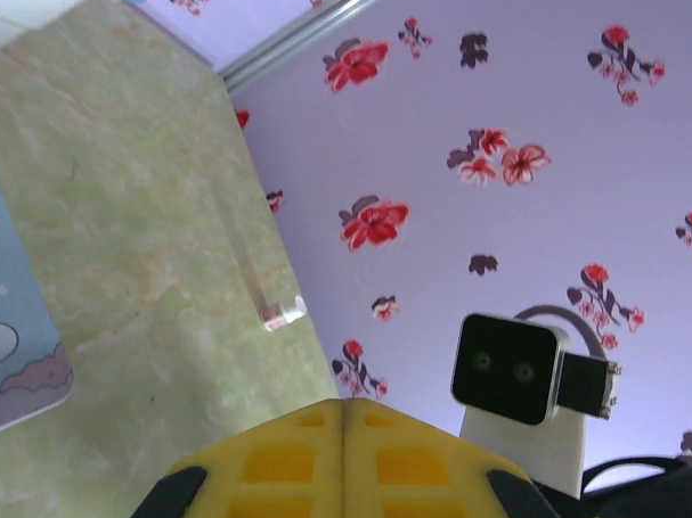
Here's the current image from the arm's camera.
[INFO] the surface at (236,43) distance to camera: 76.2 cm
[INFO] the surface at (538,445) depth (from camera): 18.3 cm
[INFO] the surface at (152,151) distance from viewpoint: 49.2 cm
